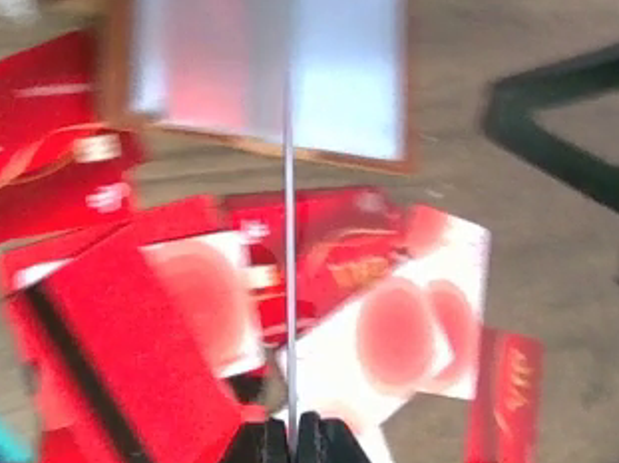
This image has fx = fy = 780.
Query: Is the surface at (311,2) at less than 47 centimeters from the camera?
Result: Yes.
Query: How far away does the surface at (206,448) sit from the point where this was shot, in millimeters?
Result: 291 millimeters.
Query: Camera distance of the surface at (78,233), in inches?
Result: 11 inches.
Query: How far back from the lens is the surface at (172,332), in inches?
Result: 11 inches.
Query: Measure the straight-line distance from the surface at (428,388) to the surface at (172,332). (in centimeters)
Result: 14 centimeters.
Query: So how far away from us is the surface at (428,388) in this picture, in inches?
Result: 14 inches.
